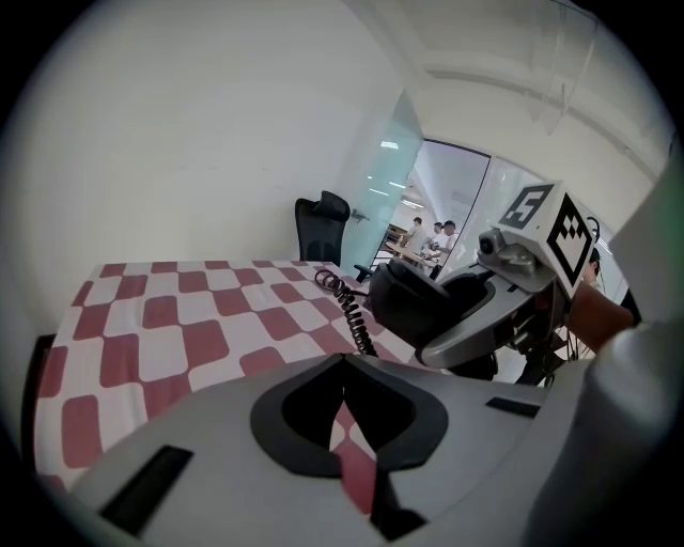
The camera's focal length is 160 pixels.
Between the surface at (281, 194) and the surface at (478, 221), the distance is 200 centimetres.
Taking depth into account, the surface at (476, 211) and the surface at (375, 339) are 201 centimetres apart.
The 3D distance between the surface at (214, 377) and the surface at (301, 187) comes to 114 centimetres.
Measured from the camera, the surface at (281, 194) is 94 centimetres away.
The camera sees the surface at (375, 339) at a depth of 36 centimetres.
